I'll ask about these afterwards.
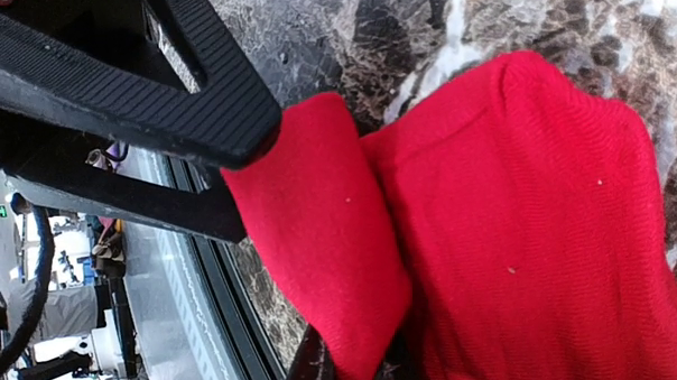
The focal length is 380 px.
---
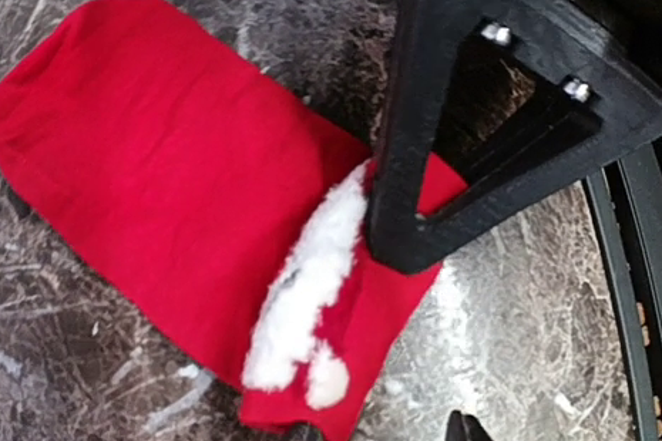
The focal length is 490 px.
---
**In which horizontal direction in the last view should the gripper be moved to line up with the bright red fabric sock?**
left

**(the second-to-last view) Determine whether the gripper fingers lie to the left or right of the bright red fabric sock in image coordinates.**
left

